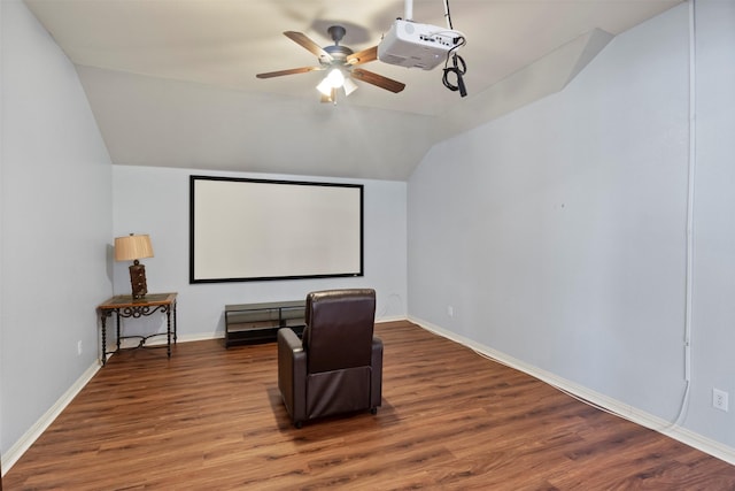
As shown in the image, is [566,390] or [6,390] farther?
[566,390]

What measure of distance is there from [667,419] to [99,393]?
447 cm

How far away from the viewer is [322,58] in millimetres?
2787

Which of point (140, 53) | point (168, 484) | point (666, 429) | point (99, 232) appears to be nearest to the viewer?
point (168, 484)

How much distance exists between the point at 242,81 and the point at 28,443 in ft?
11.0

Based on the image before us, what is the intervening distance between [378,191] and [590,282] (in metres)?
3.49

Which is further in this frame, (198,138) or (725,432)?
(198,138)

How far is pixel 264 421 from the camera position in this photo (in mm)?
2836

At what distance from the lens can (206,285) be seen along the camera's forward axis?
5.01 m

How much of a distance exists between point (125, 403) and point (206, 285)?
2.03m

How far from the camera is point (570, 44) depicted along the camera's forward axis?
309cm

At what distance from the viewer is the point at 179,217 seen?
4875 mm

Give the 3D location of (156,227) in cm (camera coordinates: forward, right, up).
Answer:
(477, -264, 23)

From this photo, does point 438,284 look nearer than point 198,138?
No

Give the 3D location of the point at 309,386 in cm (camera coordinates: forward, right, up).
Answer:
(271, -41, -100)

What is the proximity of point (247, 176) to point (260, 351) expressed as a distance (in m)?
2.32

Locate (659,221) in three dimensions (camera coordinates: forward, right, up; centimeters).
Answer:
(273, 209, 17)

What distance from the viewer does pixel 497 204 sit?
14.0 feet

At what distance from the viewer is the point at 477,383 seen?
3543 millimetres

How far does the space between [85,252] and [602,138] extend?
469 centimetres

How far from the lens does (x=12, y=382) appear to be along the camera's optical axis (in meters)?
2.34

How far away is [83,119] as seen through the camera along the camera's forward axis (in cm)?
362

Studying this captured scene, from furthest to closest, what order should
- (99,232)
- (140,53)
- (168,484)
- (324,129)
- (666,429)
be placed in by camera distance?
(324,129), (99,232), (140,53), (666,429), (168,484)
